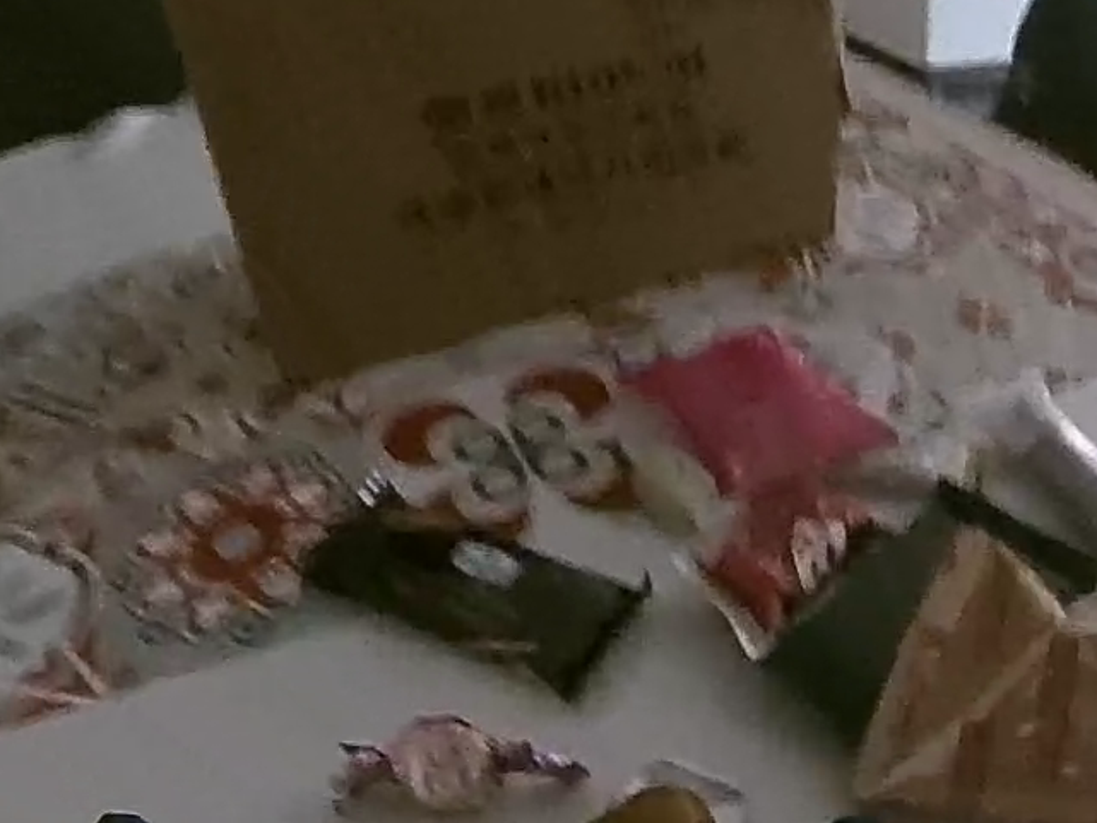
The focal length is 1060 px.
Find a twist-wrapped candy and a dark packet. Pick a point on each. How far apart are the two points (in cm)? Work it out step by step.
Twist-wrapped candy: at (444, 763), depth ≈ 22.6 cm
Dark packet: at (519, 608), depth ≈ 26.5 cm
Difference across the image ≈ 3.6 cm
Depth difference = 26.5 - 22.6 = 3.9 cm
Straight-line distance = sqrt(difference across the image^2 + depth difference^2) = sqrt(3.6^2 + 3.9^2) = 5.3 cm
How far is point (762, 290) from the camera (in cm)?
37.9
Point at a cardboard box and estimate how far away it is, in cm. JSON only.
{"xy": [481, 106], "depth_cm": 31.8}
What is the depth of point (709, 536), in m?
0.278
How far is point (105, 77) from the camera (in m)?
0.710
